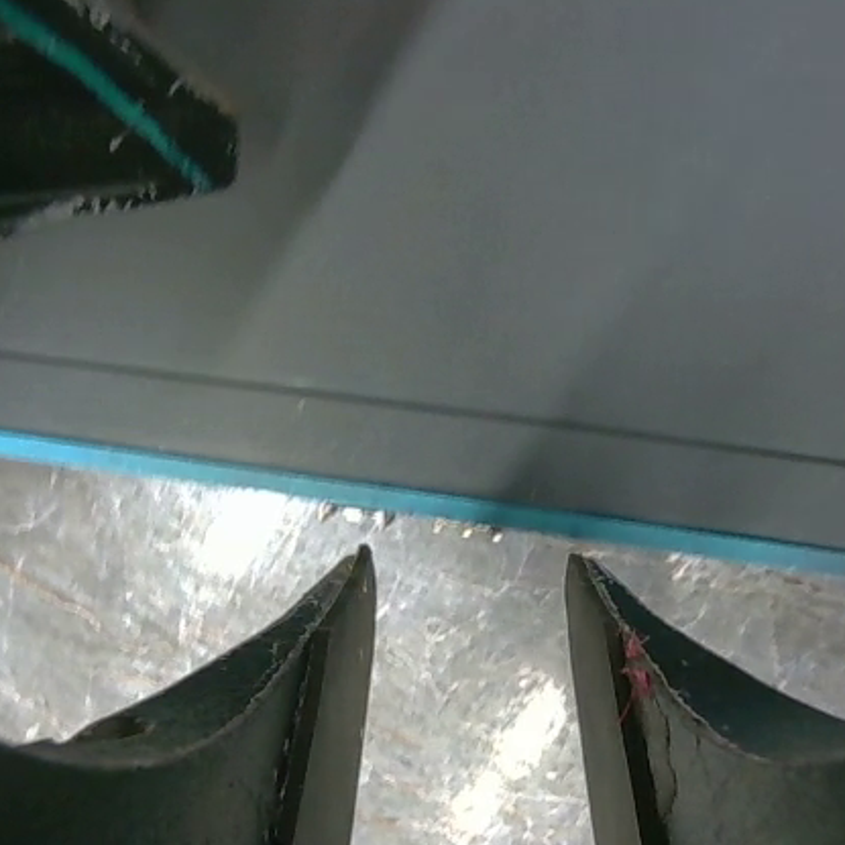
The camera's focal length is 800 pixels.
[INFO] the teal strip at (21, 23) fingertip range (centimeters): 10.5
